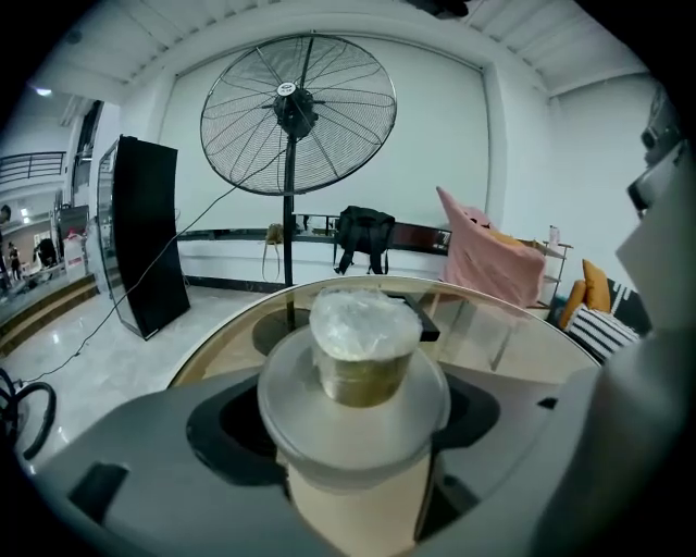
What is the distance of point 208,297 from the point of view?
1.164 metres

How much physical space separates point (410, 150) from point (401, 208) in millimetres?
512

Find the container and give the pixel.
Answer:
(353, 404)

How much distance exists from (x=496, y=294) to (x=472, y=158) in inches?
52.19

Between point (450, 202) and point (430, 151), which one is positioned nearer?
point (450, 202)

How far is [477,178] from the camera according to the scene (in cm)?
115.4

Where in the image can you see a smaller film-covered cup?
(364, 338)

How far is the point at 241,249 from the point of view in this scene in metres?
1.224

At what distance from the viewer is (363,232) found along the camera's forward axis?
1.135 meters

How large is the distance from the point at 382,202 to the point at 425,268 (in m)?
0.655

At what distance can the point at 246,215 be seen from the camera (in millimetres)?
1325

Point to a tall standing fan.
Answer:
[296, 114]

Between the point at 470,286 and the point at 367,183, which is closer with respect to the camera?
the point at 470,286

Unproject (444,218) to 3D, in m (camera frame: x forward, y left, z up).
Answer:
(1.305, -0.869, 0.558)

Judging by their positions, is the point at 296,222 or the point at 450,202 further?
the point at 296,222

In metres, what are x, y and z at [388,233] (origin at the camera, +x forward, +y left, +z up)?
(1.185, -0.307, 0.350)

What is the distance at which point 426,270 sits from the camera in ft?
4.167

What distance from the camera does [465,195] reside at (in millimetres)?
1220

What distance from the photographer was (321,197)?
130.0 centimetres

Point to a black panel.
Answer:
(147, 245)

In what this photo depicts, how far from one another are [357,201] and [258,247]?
0.902 meters
